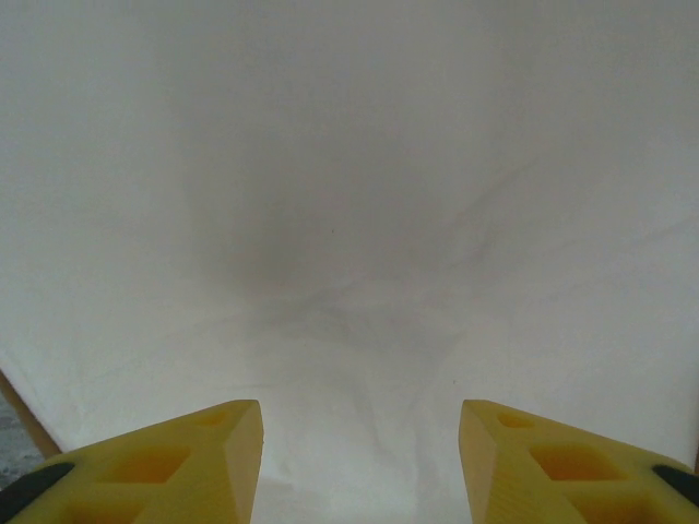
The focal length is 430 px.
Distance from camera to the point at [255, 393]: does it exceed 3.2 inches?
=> Yes.
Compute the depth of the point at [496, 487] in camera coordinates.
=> About 70 millimetres from the camera.
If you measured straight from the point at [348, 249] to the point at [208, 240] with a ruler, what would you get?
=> roughly 35 millimetres
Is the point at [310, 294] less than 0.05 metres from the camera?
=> No.
